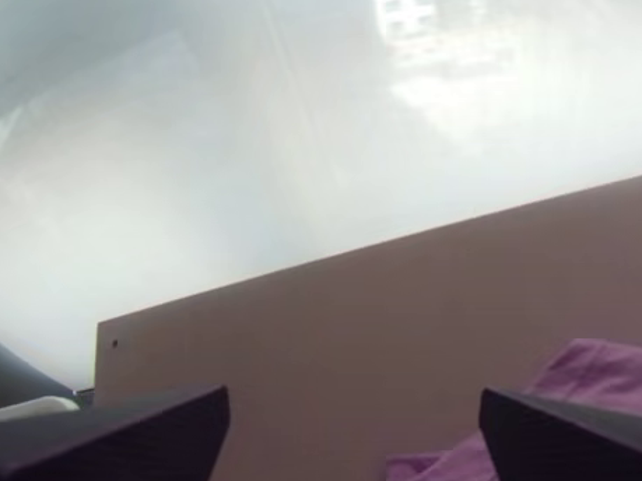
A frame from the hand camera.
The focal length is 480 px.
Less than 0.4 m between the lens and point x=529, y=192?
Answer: No.
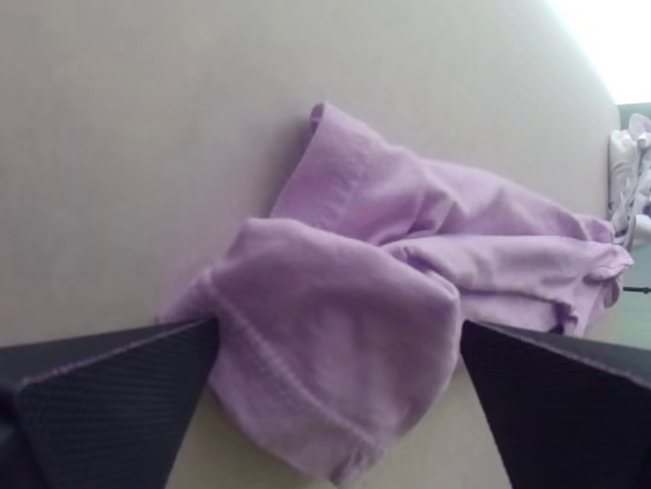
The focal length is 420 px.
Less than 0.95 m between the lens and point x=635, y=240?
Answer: Yes.
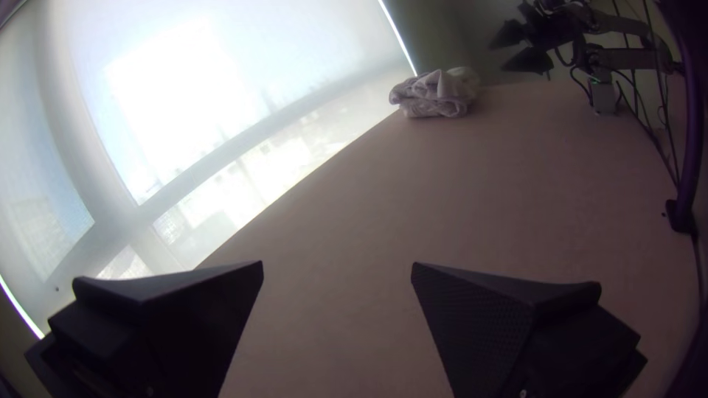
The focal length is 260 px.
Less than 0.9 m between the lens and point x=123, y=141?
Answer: Yes.
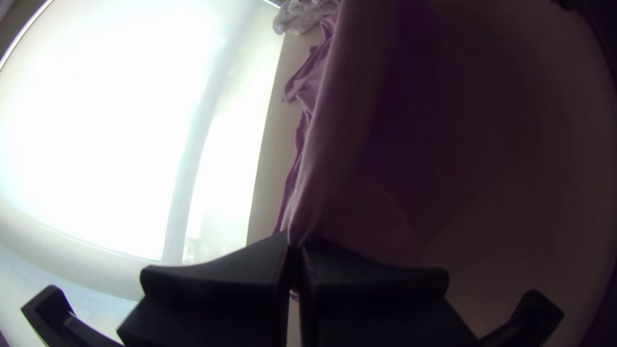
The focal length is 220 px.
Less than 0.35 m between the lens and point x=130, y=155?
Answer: No.
